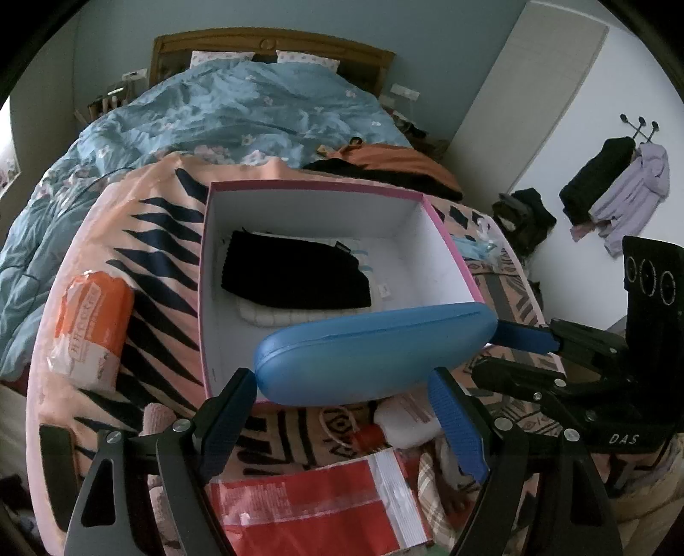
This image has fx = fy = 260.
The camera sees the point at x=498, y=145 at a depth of 141.8 centimeters.
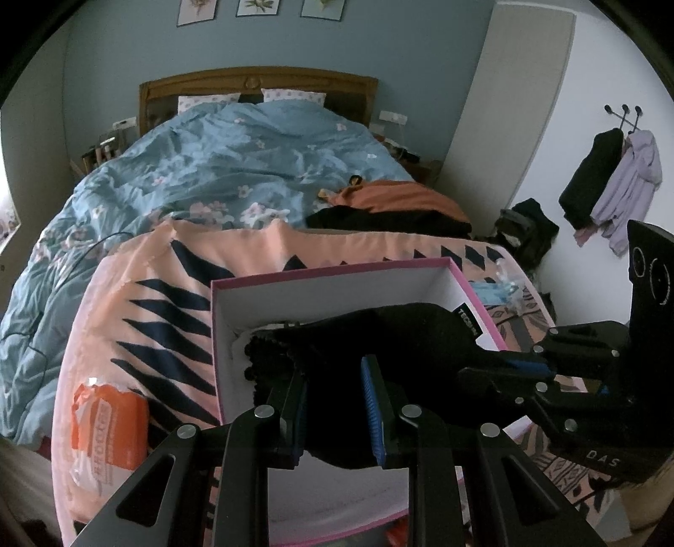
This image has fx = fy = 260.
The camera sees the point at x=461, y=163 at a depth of 175.1 centimeters.
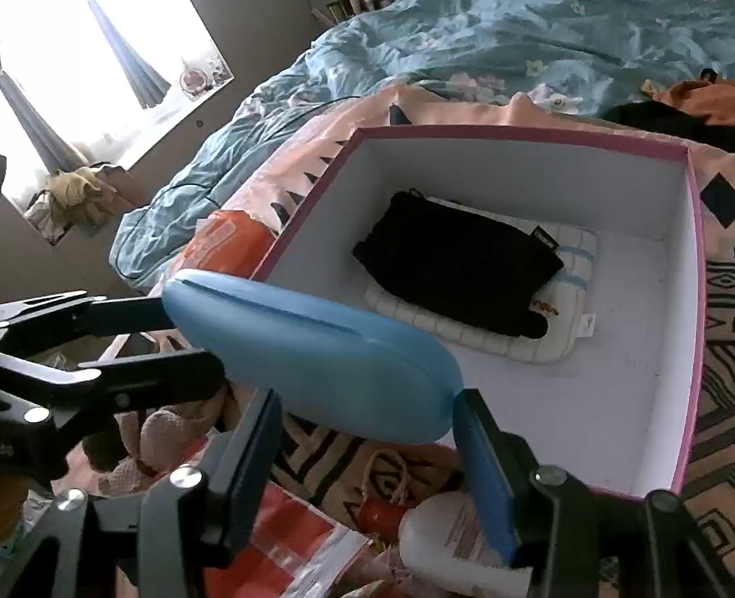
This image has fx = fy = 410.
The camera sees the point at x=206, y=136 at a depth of 206.8 centimeters.
